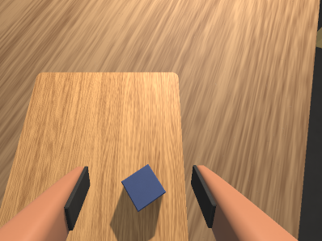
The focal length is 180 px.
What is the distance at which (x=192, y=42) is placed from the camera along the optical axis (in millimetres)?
321

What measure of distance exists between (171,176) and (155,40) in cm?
23.6

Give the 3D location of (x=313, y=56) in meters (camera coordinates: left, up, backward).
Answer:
(-0.255, 0.108, -0.325)

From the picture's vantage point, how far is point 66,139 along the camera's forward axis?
0.241 metres

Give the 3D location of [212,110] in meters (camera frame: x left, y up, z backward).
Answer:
(-0.075, 0.015, -0.275)

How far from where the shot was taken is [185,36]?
325 mm

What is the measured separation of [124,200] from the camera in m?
0.220

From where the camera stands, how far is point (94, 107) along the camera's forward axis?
26.3 centimetres

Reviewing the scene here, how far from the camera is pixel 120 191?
222mm

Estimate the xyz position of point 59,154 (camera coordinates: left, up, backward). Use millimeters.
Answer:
(143, -47, -233)

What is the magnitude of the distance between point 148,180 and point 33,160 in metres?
0.165

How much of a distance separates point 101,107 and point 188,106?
0.133m

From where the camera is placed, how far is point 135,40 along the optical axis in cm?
31.6

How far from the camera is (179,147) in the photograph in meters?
0.250

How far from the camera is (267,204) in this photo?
23.2cm

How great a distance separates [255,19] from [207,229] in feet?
1.204
